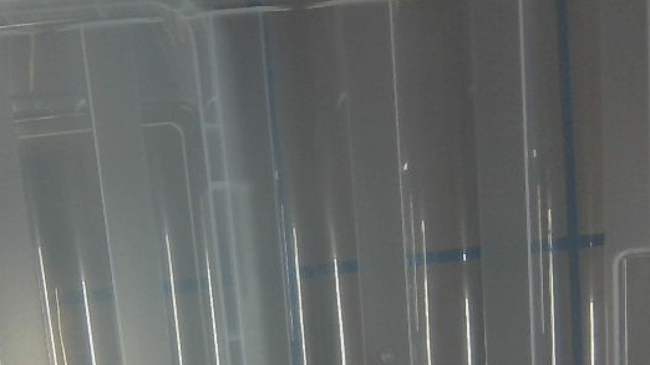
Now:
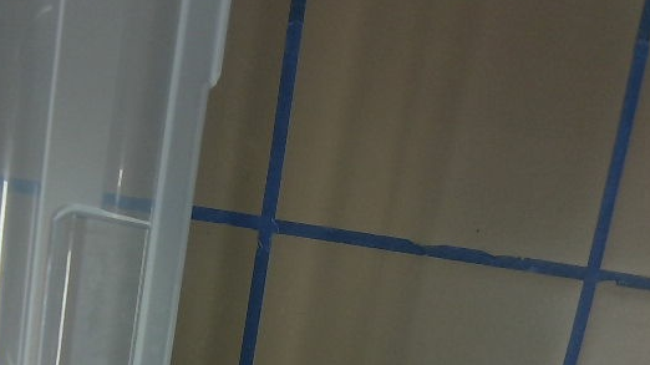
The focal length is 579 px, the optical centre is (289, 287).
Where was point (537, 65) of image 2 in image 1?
out of view
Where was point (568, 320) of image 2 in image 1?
out of view
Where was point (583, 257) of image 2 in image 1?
out of view
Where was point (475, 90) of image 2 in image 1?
out of view
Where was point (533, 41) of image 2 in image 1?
out of view
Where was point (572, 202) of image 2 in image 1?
out of view
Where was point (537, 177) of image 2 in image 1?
out of view
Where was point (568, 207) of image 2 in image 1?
out of view
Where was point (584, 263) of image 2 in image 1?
out of view
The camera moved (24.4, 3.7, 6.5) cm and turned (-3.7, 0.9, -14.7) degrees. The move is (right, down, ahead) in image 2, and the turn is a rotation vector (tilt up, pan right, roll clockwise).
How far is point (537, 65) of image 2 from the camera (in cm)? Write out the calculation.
Same point in image 1: out of view, so can't triangulate
Depth: about 38.9 cm
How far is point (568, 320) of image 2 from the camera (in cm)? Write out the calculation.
Same point in image 1: out of view, so can't triangulate
Depth: about 42.4 cm
